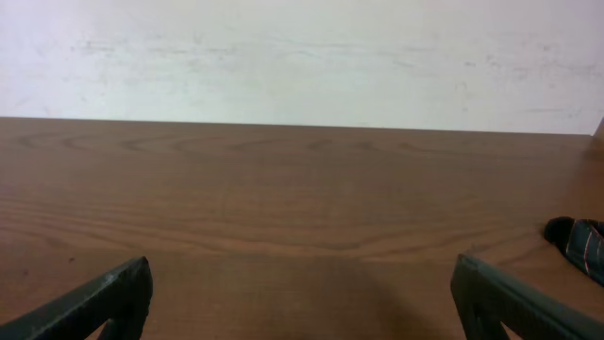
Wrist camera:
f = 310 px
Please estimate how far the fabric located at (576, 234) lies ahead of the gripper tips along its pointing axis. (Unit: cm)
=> 19.2 cm
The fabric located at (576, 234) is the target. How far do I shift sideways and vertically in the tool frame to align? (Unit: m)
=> Right: 0.290 m; down: 0.125 m
